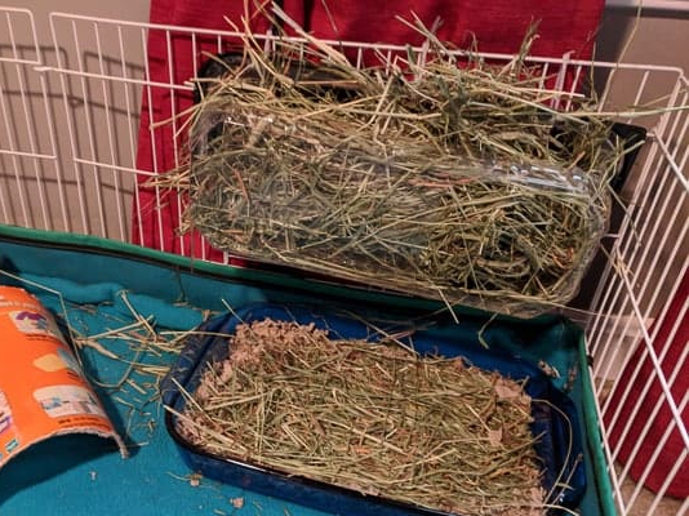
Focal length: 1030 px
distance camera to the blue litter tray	86 cm
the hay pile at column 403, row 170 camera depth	80 cm
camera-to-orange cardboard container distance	90 cm
